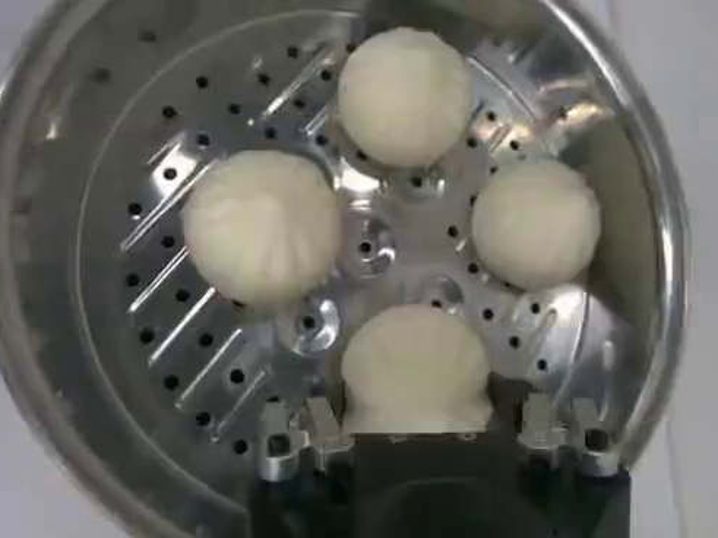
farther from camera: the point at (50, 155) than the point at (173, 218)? nope
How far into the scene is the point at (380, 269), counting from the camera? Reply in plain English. 10.4 in or so.
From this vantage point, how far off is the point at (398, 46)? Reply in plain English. Maybe 9.5 in.
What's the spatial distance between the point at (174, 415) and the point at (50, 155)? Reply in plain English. About 4.9 in.
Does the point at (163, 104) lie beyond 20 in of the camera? nope
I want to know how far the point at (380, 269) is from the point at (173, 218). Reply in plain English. Roughly 4.3 in.
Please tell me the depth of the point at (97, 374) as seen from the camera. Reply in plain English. It's 8.6 in away.
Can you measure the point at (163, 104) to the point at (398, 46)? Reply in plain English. I get 5.0 in.
